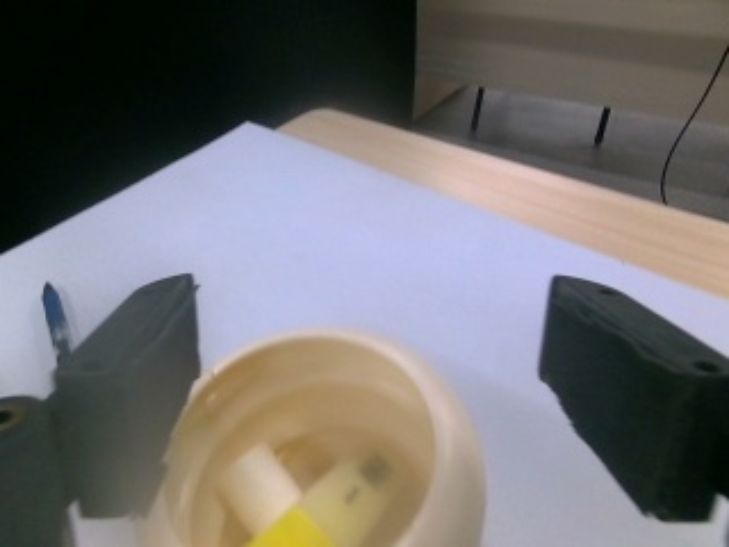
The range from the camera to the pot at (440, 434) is 13.6 centimetres.
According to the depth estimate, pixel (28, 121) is 64.9 centimetres from the camera.
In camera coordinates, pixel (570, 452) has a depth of 23.0 centimetres.
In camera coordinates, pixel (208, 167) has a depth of 47.1 centimetres.
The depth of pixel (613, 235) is 36.9 centimetres.
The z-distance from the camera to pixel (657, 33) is 116.9 centimetres.
